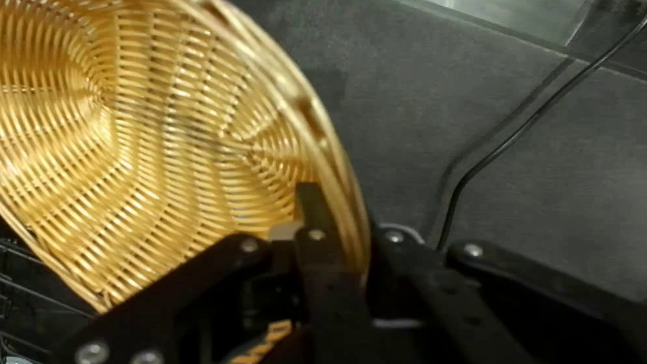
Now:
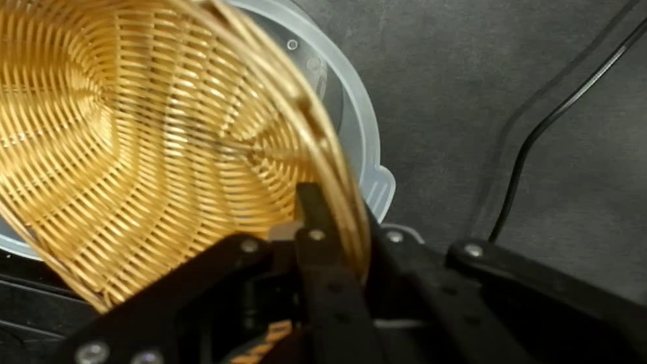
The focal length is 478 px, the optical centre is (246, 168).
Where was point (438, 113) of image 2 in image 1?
[389, 153]
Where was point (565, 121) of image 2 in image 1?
[497, 171]
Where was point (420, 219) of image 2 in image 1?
hidden
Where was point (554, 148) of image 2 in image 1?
[489, 193]
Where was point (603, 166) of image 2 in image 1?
[533, 213]
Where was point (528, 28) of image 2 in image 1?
[463, 91]
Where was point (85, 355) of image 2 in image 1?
on the gripper
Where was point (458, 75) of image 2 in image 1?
[405, 123]
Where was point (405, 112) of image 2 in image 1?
[361, 150]
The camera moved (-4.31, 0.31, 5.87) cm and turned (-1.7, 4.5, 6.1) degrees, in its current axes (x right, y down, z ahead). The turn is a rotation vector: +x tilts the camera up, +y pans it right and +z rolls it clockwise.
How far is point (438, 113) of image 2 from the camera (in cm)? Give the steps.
Match in image 1: (389, 153)
Lens distortion: small
With the camera's turn undone = (389, 153) rotated by (1.7, -4.5, -6.1) degrees = (346, 126)
Parallax in x = 346 - 438 = -92 px
Pixels from centre = 346 - 246 = 100 px
Depth = (focal length · move right - pixels from centre · move ahead) / parallax = (478 · (-4.31) - 100 · 5.87) / (-92) = (-2060.18 - 587) / (-92) = -2647.18 / (-92) = 28.8 cm
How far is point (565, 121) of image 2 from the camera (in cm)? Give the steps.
Match in image 1: (497, 171)
Lens distortion: small
With the camera's turn undone = (497, 171) rotated by (1.7, -4.5, -6.1) degrees = (449, 133)
Parallax in x = 449 - 565 = -116 px
Pixels from centre = 449 - 246 = 203 px
Depth = (focal length · move right - pixels from centre · move ahead) / parallax = (478 · (-4.31) - 203 · 5.87) / (-116) = (-2060.18 - 1191.61) / (-116) = -3251.79 / (-116) = 28.0 cm
